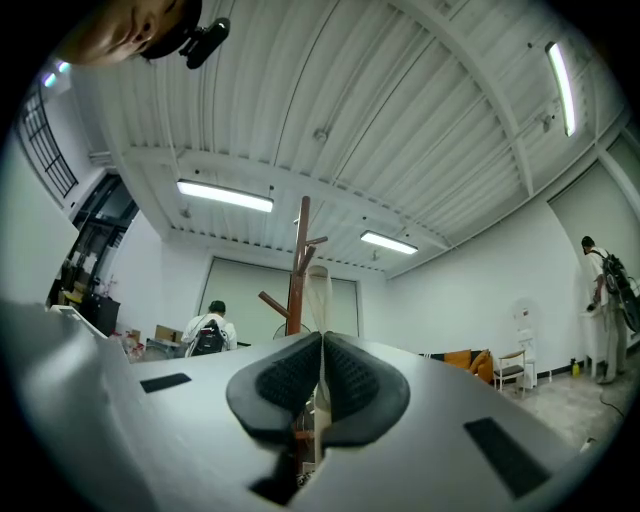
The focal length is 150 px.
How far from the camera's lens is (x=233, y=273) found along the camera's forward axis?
18.155 ft

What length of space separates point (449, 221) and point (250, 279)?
300.78 inches

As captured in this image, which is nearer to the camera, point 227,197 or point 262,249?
point 227,197

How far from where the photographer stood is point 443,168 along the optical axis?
2.68 m

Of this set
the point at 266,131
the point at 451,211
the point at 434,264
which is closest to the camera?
the point at 266,131

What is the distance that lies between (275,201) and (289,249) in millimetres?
2472

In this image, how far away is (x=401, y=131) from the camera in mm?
2190

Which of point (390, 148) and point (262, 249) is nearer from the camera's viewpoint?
point (390, 148)

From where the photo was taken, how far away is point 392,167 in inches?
113.27

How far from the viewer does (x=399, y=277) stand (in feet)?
22.60

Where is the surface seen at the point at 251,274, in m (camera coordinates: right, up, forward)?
(-2.838, -0.838, 5.814)

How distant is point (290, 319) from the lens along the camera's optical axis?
479 millimetres

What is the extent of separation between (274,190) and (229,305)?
4472 mm

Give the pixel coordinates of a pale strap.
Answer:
(319, 291)

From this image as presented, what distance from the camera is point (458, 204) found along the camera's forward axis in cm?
348.8

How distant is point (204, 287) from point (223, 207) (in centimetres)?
320.3

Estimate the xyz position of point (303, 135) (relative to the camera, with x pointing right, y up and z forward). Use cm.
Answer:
(-32.9, 221.2, 238.9)

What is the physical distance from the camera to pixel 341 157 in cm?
276.2
